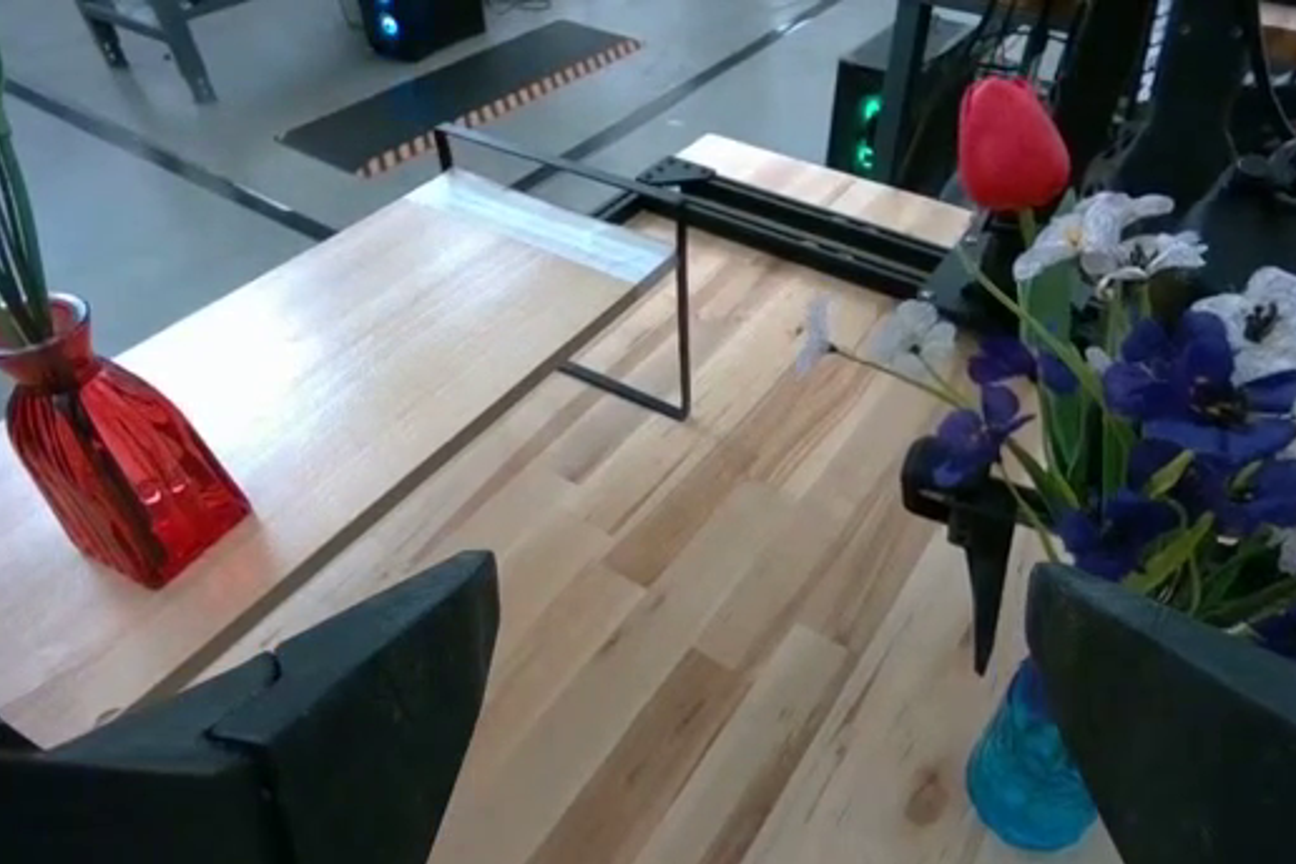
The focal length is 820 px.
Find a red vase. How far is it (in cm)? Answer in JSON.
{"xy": [139, 491], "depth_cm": 31.3}
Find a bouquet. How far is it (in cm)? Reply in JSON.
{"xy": [1216, 503], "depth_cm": 21.2}
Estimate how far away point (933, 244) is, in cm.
76.1
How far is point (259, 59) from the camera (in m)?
3.308
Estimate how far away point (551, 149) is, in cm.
278.5
